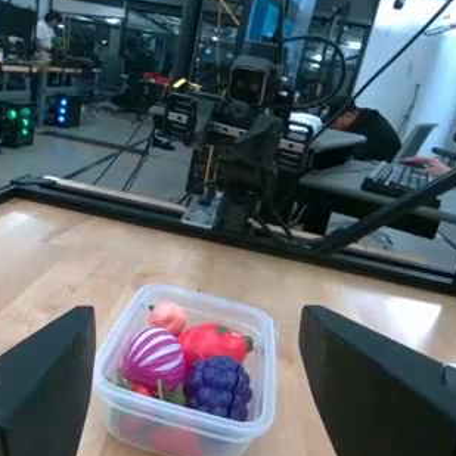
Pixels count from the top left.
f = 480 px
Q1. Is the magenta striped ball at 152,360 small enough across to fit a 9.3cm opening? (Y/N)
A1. Y

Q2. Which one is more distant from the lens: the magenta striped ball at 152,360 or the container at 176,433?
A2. The magenta striped ball.

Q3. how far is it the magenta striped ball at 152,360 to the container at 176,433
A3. Looks like 6.0cm.

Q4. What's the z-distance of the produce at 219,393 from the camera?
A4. I'd say 33.9cm.

